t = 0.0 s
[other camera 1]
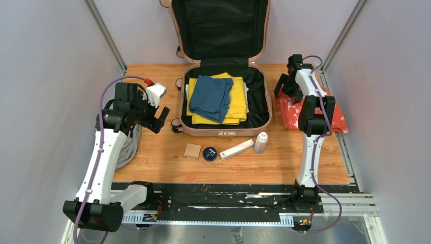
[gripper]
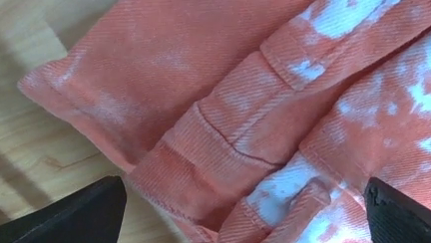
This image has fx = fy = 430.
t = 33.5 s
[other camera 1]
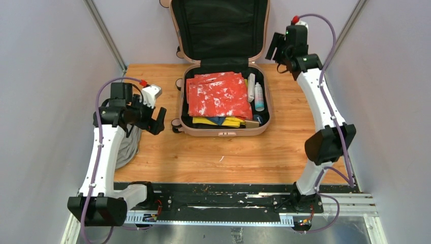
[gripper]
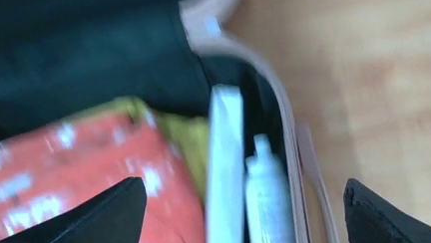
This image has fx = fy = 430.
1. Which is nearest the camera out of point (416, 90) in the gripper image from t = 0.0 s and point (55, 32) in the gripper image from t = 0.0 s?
point (416, 90) in the gripper image from t = 0.0 s
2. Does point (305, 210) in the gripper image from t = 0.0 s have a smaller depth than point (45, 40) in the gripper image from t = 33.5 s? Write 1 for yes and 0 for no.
1
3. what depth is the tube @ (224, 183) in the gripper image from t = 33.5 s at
37.3 cm
